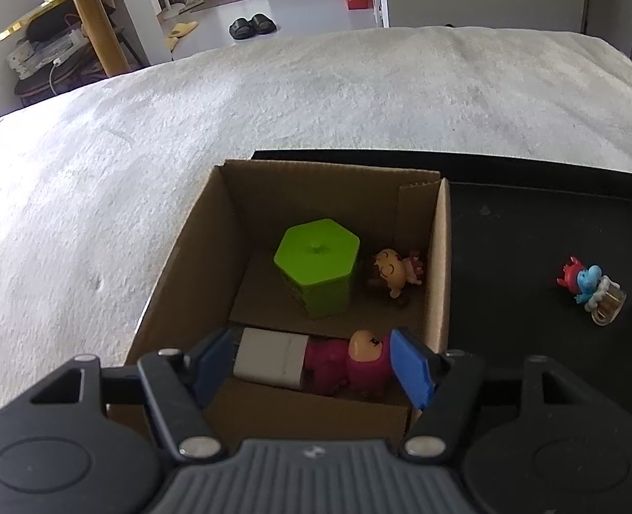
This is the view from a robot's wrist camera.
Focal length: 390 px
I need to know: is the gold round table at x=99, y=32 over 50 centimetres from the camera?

yes

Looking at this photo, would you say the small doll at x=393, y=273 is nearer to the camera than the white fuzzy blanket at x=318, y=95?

yes

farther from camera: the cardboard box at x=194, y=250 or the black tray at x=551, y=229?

black tray

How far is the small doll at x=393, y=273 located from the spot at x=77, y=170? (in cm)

50

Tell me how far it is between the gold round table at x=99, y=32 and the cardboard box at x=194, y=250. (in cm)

101

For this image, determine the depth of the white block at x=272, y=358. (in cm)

25

